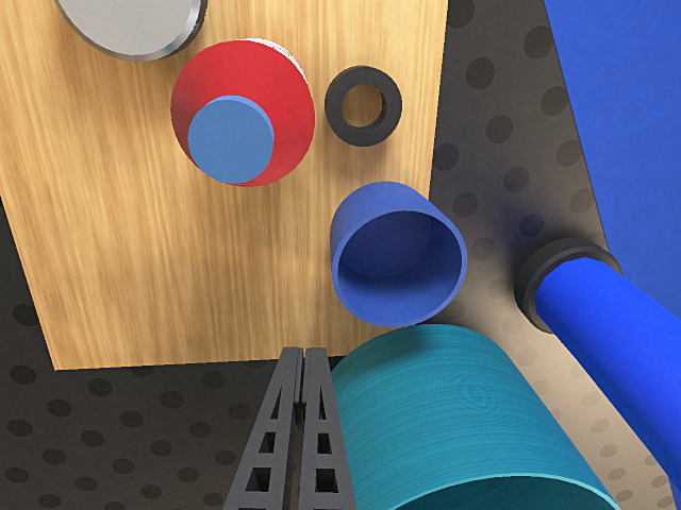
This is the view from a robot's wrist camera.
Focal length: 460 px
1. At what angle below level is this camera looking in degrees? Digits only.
64
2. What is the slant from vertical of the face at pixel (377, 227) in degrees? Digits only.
90
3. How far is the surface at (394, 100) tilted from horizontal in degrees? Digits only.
0
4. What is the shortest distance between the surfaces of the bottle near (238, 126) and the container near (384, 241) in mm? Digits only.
65
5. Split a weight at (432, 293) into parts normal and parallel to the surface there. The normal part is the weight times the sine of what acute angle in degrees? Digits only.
3
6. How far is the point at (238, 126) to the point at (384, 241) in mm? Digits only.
233
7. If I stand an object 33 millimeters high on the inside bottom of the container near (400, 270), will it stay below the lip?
Yes.
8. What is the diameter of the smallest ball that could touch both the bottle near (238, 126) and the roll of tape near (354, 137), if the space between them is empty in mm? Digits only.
13
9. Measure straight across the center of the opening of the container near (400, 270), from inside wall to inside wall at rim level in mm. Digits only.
88
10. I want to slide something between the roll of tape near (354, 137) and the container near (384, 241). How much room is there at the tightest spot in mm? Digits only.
32
